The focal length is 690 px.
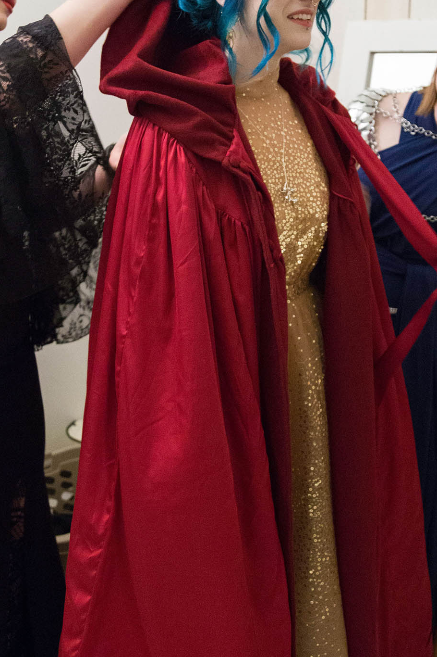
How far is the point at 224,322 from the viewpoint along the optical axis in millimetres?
854

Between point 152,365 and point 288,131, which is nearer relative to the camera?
point 152,365

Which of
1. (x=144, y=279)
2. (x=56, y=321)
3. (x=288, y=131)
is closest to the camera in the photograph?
(x=144, y=279)

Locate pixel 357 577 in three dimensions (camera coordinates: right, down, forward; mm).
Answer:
(207, 369, 1064)

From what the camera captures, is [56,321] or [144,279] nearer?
[144,279]

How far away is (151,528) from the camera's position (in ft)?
2.76

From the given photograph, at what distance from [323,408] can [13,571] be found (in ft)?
2.14

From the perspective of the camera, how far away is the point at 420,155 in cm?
141

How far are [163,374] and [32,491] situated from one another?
22.9 inches

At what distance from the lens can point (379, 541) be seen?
116cm

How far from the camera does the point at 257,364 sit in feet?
3.01

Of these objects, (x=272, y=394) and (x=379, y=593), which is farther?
(x=379, y=593)

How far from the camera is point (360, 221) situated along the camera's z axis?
103 centimetres

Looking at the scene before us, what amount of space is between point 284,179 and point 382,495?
0.55 m

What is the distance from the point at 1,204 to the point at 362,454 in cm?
62

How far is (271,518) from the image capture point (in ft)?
3.00

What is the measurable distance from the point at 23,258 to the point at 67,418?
1224 millimetres

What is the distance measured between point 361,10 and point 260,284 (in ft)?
4.32

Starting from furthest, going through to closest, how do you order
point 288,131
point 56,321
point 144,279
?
point 56,321 → point 288,131 → point 144,279

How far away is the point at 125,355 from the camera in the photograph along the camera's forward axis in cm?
84

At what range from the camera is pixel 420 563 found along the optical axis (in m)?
1.21

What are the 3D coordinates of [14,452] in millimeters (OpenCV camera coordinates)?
(-358, 216, 1240)

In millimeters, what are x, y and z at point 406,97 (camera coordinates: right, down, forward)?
(424, -519, 1517)
